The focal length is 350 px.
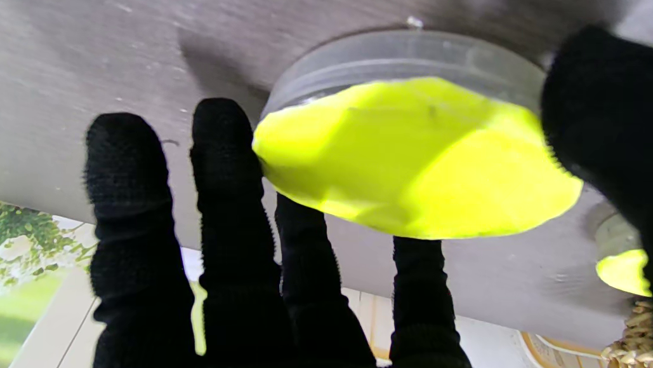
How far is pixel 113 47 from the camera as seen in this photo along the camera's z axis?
0.095 m

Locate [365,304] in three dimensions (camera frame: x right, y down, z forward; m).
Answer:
(0.050, 0.154, 0.459)

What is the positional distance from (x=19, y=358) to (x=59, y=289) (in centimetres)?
7.3

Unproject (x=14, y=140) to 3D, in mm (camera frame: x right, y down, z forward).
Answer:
(-180, -25, 186)

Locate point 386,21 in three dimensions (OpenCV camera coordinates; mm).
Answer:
(13, -35, 73)

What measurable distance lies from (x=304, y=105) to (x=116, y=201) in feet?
0.160

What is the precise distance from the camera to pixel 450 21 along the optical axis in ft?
0.232

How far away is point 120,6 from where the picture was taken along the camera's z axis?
0.265ft

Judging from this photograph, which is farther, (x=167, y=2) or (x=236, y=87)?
(x=236, y=87)

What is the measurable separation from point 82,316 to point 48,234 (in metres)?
0.118

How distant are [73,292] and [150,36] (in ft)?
1.397

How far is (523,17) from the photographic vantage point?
0.067 meters

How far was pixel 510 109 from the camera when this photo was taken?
0.073 metres

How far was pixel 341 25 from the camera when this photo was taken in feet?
0.250

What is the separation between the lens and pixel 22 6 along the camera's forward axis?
0.086 m

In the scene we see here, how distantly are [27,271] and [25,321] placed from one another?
5.8 cm

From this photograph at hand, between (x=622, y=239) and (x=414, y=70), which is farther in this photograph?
(x=622, y=239)

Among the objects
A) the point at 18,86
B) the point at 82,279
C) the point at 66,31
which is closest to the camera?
the point at 66,31

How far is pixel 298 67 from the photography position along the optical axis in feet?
0.282

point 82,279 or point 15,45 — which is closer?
point 15,45

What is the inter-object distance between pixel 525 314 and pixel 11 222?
0.619m

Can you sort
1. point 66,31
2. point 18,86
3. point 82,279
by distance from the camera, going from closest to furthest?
point 66,31, point 18,86, point 82,279

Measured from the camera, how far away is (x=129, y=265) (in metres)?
0.079
